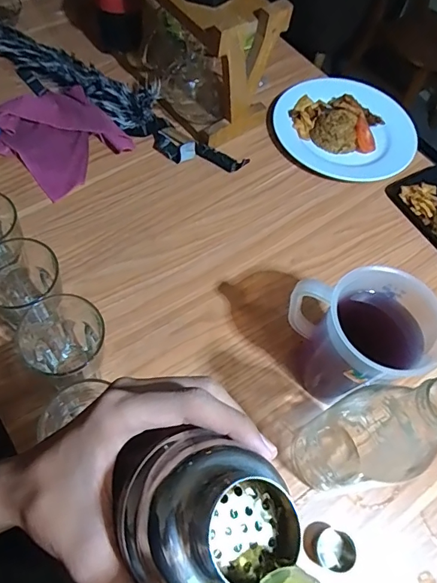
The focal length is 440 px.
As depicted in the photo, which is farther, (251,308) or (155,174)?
(155,174)

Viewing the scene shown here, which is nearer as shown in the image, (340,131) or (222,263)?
(222,263)

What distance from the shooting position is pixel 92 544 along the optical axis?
0.688ft

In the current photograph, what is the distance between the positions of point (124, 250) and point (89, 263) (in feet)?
0.184

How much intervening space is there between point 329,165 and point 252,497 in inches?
27.19

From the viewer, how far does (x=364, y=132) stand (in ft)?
2.549

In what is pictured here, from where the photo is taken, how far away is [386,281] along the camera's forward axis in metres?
0.486

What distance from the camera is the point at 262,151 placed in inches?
30.65

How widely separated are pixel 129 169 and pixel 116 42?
29.6 centimetres

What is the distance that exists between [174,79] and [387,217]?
435mm

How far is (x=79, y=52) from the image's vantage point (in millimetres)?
829

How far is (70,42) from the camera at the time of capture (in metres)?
0.839

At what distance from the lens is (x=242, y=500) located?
18.7cm

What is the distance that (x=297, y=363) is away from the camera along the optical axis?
59.8 centimetres

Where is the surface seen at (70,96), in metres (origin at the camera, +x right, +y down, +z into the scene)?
(-0.262, -0.345, 0.754)

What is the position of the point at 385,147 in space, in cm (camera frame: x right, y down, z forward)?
(29.6, -25.8, 79.8)

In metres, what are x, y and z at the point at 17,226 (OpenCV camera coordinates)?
(-0.232, -0.075, 0.490)

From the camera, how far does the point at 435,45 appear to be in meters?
2.001

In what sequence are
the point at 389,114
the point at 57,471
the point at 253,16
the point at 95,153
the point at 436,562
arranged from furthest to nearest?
the point at 389,114 → the point at 95,153 → the point at 253,16 → the point at 436,562 → the point at 57,471

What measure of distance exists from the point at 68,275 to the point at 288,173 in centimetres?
40.9

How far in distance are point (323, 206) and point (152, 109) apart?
1.111ft

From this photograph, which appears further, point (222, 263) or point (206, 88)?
point (206, 88)

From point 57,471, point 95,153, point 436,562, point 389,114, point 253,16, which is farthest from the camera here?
point 389,114
